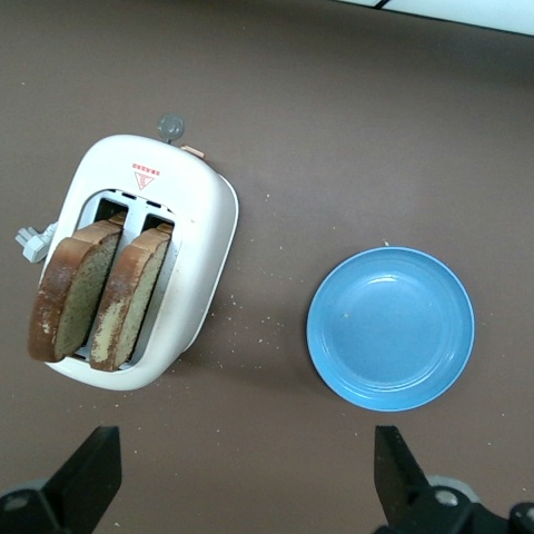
Would the blue plate go between two walls 8 cm apart?
no
What's the camera's distance to the bread slice at (135, 273) in cm?
29.4 cm
Any idea how far the blue plate at (389, 319) is from the bread slice at (135, 273) in cm?
33.4 cm
